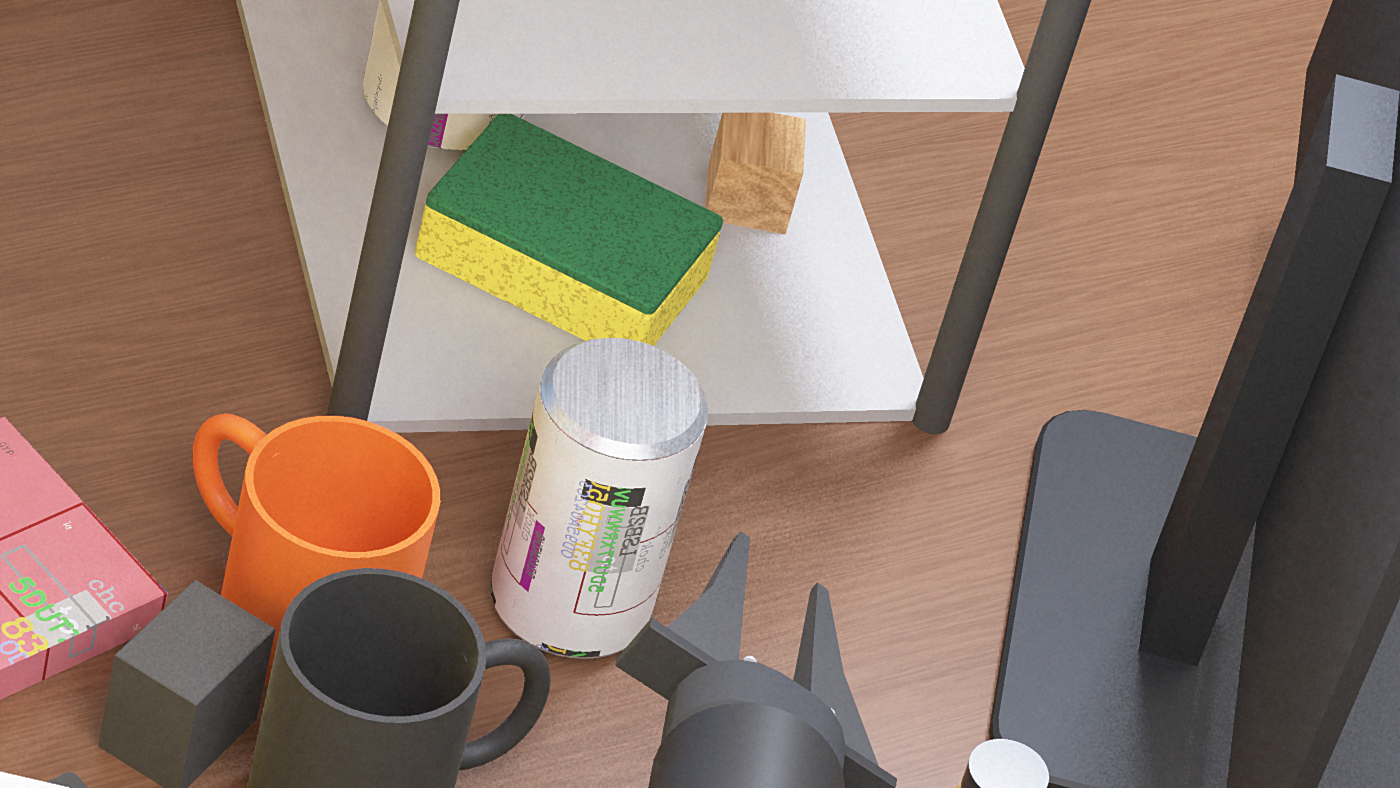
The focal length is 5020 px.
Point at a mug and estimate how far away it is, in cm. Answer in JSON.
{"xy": [384, 671], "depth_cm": 190.8}
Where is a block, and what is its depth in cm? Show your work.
Pixel: (756, 169)
Endpoints: (709, 160), (801, 177)
Apparent size = √((801 − 709)² + (177 − 160)²) = 94 px
Physical size ≈ 4.1 cm
Distance = focal length × physical size ÷ apparent size = 5020 × 4.1 ÷ 94 = 219.0 cm
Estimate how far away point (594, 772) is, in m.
1.957
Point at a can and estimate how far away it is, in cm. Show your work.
Pixel: (597, 496)
Endpoints: (551, 653), (640, 342)
Apparent size = √((640 − 551)² + (653 − 342)²) = 323 px
Physical size ≈ 13.3 cm
Distance = focal length × physical size ÷ apparent size = 5020 × 13.3 ÷ 323 = 206.7 cm
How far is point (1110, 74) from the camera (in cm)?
233.0
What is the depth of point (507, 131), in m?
2.150
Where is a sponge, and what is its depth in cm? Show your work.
Pixel: (567, 234)
Endpoints: (443, 176), (691, 296)
Apparent size = √((691 − 443)² + (296 − 176)²) = 276 px
Physical size ≈ 11.7 cm
Distance = focal length × physical size ÷ apparent size = 5020 × 11.7 ÷ 276 = 212.8 cm
